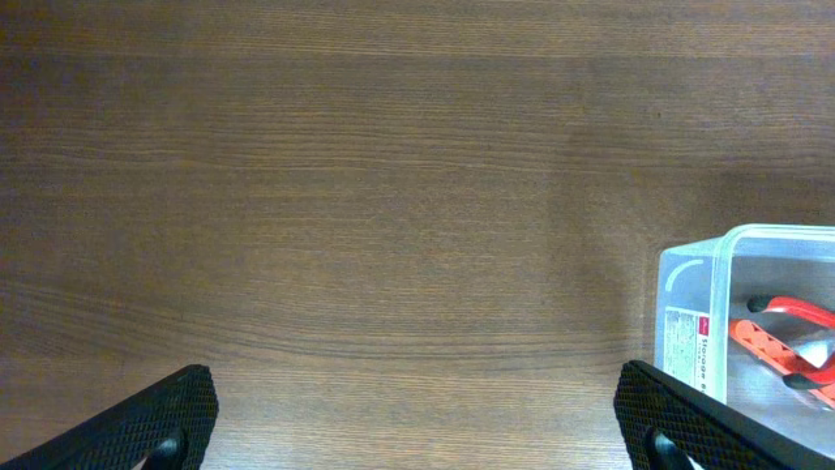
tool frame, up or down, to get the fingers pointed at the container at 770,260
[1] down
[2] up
1
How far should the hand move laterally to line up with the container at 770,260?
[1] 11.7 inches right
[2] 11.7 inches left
1
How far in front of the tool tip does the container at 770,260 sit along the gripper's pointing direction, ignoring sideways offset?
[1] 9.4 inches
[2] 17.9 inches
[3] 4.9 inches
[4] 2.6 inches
1
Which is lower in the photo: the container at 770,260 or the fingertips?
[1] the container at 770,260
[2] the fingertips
2
